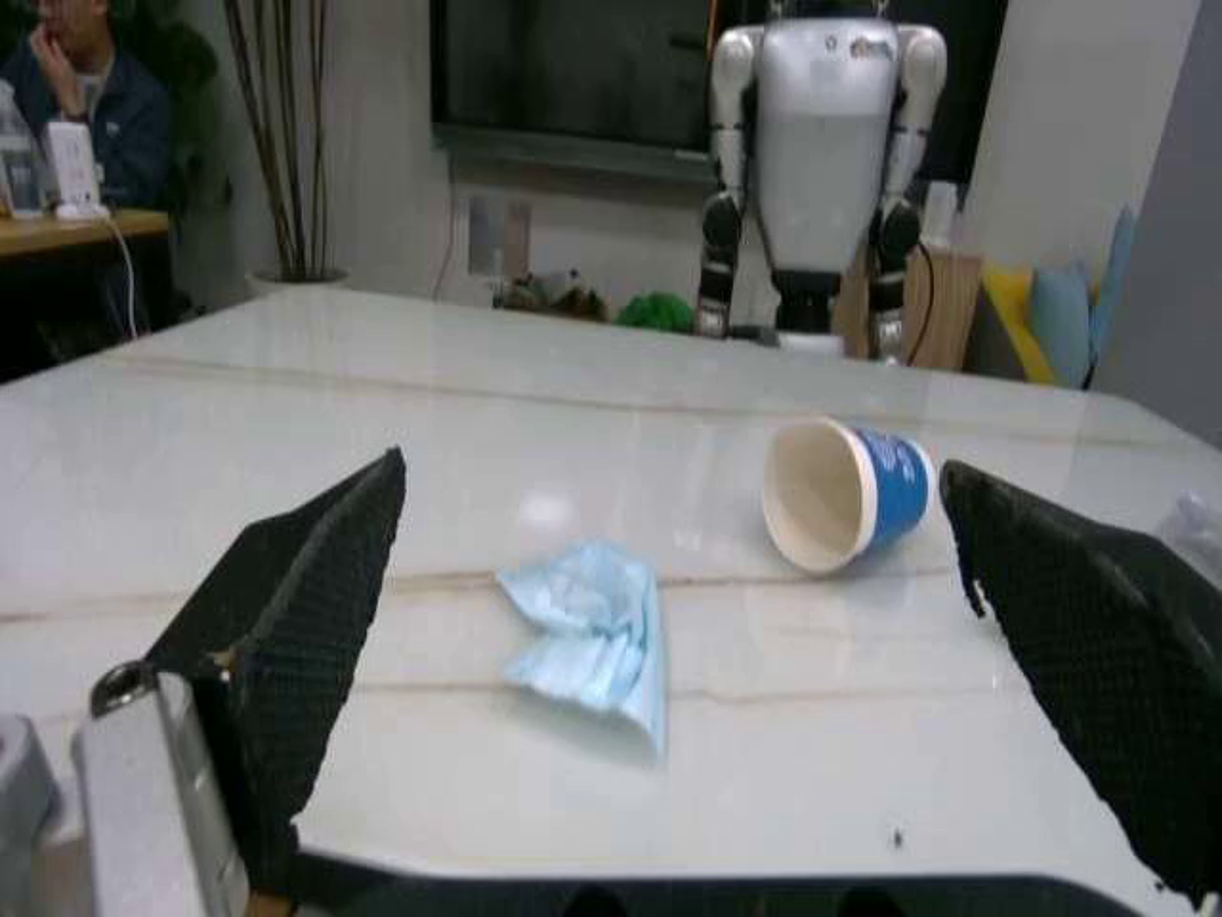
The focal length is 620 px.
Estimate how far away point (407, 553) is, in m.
0.423
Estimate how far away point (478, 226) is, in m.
2.005
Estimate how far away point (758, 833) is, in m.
0.274
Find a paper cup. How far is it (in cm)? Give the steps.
Pixel: (846, 488)
Opposite edges: (764, 481), (919, 521)
Apparent size = sqrt((919 - 764)^2 + (521 - 481)^2) = 160 px
Physical size: about 11.5 cm
Distance = focal length * physical size / apparent size = 620 * 11.5 / 160 = 44.6 cm
